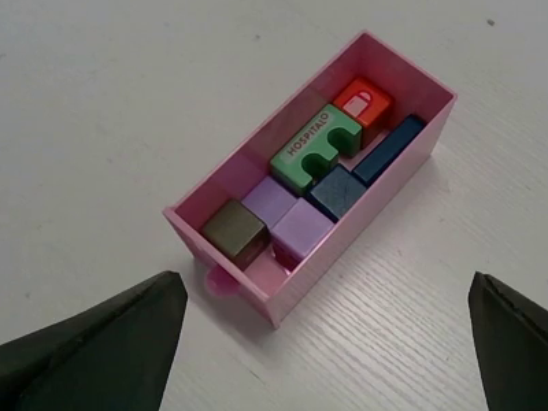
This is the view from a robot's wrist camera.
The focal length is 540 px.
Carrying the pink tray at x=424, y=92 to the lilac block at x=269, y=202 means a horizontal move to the left in the frame.
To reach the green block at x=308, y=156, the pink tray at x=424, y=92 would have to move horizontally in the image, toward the left.
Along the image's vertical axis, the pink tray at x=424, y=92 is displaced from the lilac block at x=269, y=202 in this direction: up.
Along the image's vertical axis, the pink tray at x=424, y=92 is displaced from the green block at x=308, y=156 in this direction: up.
